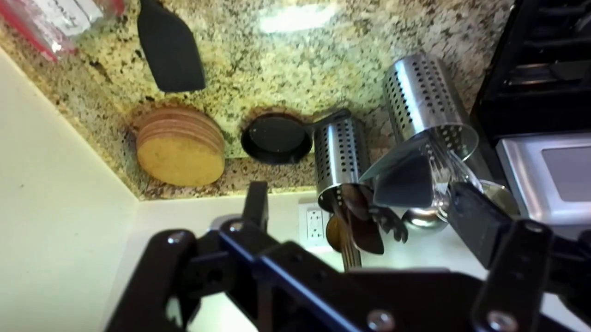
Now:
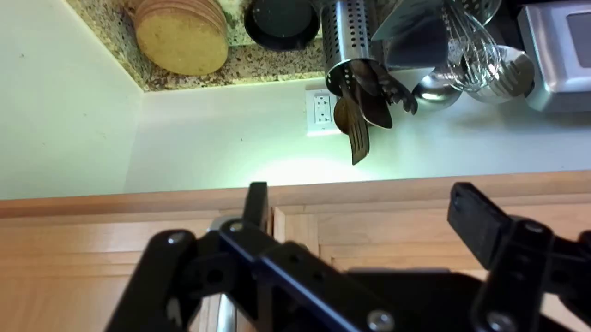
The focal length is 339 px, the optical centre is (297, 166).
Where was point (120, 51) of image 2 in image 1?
[120, 167]
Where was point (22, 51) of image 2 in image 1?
[23, 180]
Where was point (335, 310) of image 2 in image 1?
on the gripper
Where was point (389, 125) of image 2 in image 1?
[381, 251]
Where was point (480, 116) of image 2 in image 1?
hidden
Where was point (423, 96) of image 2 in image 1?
[413, 221]
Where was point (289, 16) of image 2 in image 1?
[283, 136]
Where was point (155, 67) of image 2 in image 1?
[153, 178]
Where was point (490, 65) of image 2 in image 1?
hidden
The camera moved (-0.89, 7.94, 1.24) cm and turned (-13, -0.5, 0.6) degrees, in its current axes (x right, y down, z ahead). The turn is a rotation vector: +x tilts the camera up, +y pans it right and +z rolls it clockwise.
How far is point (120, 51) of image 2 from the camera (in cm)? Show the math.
Same point in image 1: (120, 167)
Lens distortion: small
Without the rotation = (120, 167) rotated by (13, 0.5, -0.6) degrees = (119, 91)
Shift in y = 91 - 51 = 40 px
Pixels from centre = 91 - 166 = -75 px
Depth = (focal length * move down - pixels from centre * move ahead) / shift = (339 * 7.94 - (-75) * 1.24) / 40 = (2691.66 - (-93)) / 40 = 2784.66 / 40 = 69.6 cm
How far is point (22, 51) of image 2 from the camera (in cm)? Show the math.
Same point in image 1: (23, 180)
Lens distortion: small
Without the rotation = (23, 180) rotated by (13, 0.5, -0.6) degrees = (23, 105)
Shift in y = 105 - 51 = 54 px
Pixels from centre = 105 - 166 = -61 px
Depth = (focal length * move down - pixels from centre * move ahead) / shift = (339 * 7.94 - (-61) * 1.24) / 54 = (2691.66 - (-75.64)) / 54 = 2767.3 / 54 = 51.2 cm
